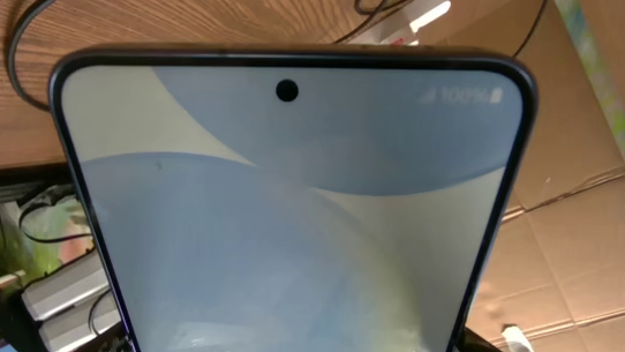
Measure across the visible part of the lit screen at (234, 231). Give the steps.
Real size ≈ 7.4 cm
Endpoints: (93, 231), (496, 231)
Apparent size = 496 - 93 = 403 px
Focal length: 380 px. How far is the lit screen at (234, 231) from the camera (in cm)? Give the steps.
Depth = focal length · real size / apparent size = 380 · 7.4 / 403 = 7.0 cm
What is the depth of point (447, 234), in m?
0.068
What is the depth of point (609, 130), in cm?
80.0
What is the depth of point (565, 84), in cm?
80.8
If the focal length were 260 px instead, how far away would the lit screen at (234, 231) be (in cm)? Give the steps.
Depth = focal length · real size / apparent size = 260 · 7.4 / 403 = 4.8 cm
